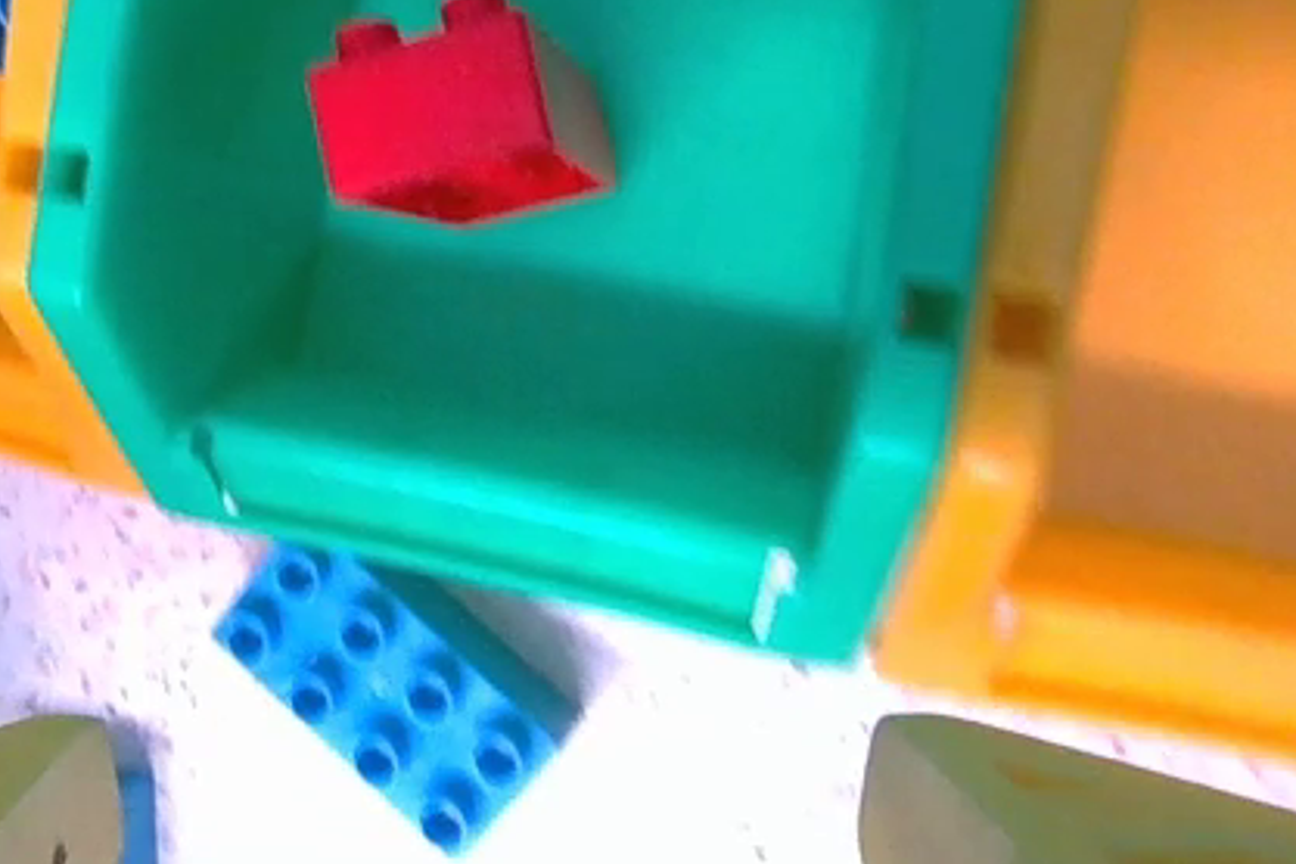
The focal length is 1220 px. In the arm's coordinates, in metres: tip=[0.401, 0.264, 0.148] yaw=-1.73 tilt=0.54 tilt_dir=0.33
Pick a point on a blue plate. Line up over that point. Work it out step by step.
Blue plate: at (399, 691)
Spot straight below the gripper: (653, 560)
Error right in the image ≈ -0.049 m
Error up in the image ≈ -0.029 m
Image right, in the arm's axes = (cos(yaw), sin(yaw)) = (cos(-1.73), sin(-1.73)) = (-0.159, -0.987)
Image up, in the arm's axes = (-sin(yaw), cos(yaw)) = (0.987, -0.159)
Move = error right * image right + error up * image up = -0.049 * (-0.159, -0.987) + (-0.029) * (0.987, -0.159) = (-0.021, 0.053) m
New position = tip + move = (0.401, 0.264) + (-0.021, 0.053) = (0.380, 0.317) m
Length of the move = sqrt((-0.021)^2 + 0.053^2) = 0.057 m
Lined up already (within 0.02 m)? 0.057 >= 0.02, so no
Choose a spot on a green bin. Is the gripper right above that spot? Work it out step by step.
Green bin: at (871, 467)
Spot straight below the gripper: (653, 560)
Error right in the image ≈ 0.030 m
Error up in the image ≈ 0.017 m
Image right, in the arm's axes = (cos(yaw), sin(yaw)) = (cos(-1.73), sin(-1.73)) = (-0.159, -0.987)
Image up, in the arm's axes = (-sin(yaw), cos(yaw)) = (0.987, -0.159)
Move = error right * image right + error up * image up = 0.030 * (-0.159, -0.987) + 0.017 * (0.987, -0.159) = (0.012, -0.032) m
New position = tip + move = (0.401, 0.264) + (0.012, -0.032) = (0.413, 0.232) m
Length of the move = sqrt(0.012^2 + (-0.032)^2) = 0.034 m
Lined up (within 0.02 m)? 0.034 >= 0.02, so no
